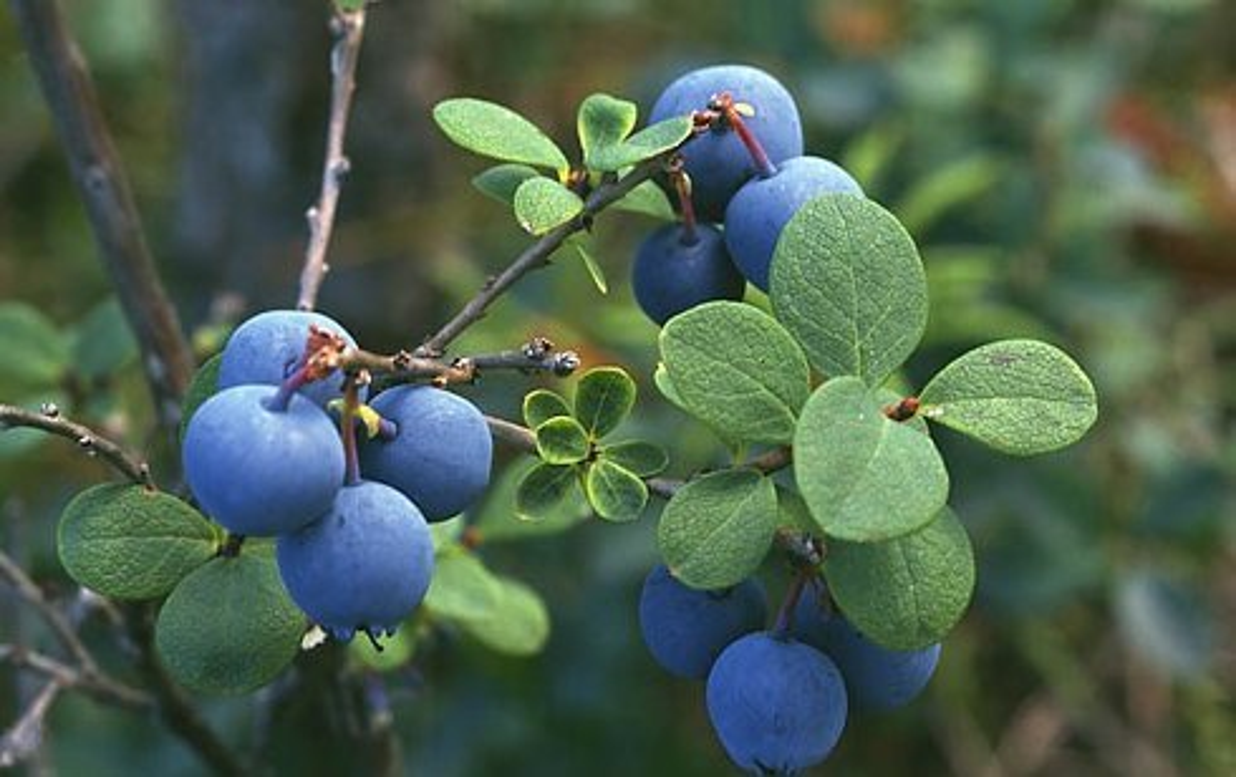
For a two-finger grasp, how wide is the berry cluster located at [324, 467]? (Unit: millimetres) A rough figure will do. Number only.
18
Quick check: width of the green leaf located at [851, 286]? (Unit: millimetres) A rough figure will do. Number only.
9
